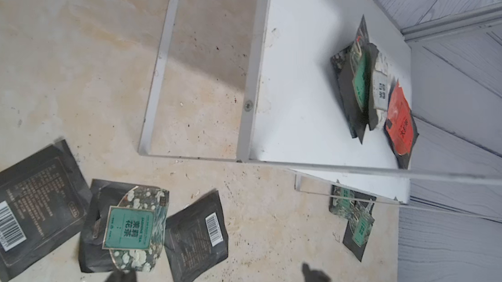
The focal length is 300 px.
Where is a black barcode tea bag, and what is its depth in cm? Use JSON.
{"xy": [23, 210], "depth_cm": 25.6}
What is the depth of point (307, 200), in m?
0.51
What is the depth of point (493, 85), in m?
0.72
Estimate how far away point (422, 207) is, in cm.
76.5
